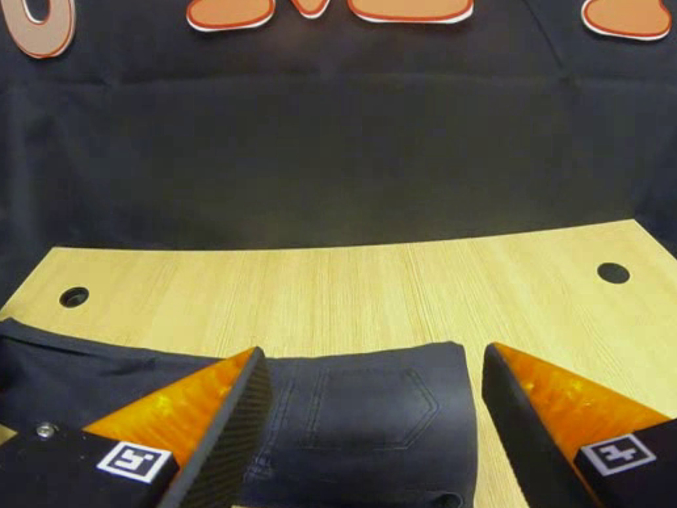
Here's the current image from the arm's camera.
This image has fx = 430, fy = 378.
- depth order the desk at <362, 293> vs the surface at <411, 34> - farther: The desk at <362, 293>.
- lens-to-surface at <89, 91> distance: 51.0 cm.
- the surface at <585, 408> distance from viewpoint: 9.9 cm.
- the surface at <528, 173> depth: 56.5 cm.
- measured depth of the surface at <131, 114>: 53.0 cm.
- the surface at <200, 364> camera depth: 44.8 cm.
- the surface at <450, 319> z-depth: 49.6 cm.
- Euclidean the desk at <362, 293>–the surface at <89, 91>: 52.2 cm.
